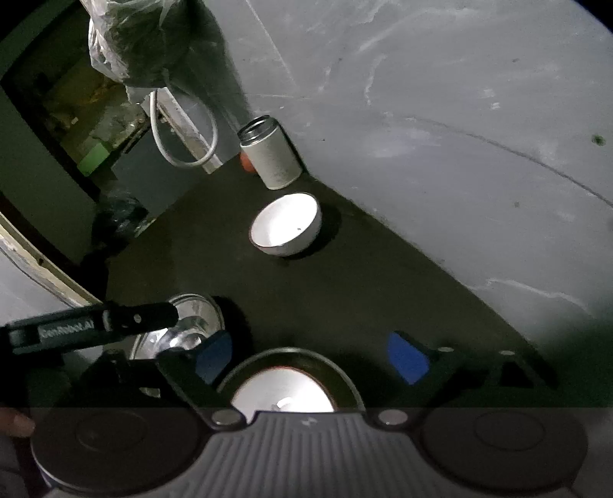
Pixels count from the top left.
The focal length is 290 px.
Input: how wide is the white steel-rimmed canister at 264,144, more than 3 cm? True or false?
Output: true
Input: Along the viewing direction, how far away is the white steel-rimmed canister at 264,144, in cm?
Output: In camera coordinates, the white steel-rimmed canister at 264,144 has a depth of 37.9 cm.
